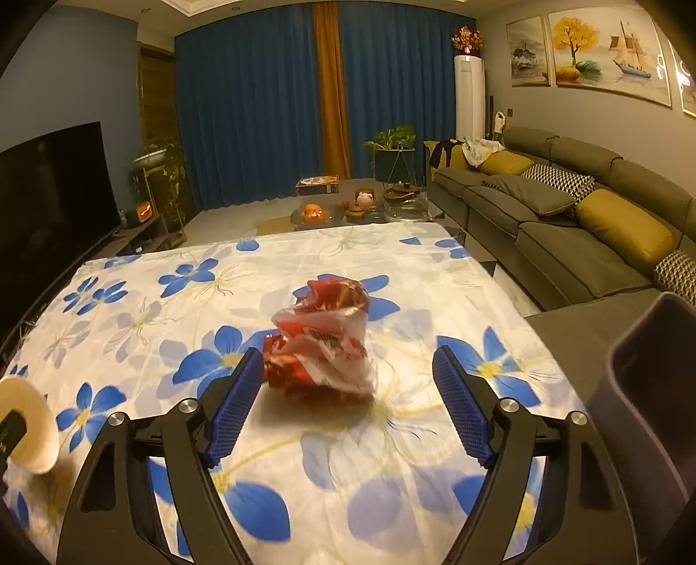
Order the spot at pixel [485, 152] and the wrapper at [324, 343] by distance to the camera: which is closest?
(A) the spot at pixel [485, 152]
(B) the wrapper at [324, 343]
B
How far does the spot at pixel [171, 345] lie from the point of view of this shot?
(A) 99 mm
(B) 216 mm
B
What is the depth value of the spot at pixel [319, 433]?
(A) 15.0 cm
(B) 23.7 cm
A
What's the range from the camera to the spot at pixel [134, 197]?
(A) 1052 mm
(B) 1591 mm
B
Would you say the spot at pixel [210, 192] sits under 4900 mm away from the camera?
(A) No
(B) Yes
B
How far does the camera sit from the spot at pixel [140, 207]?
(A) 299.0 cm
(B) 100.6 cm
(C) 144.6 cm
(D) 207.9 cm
C
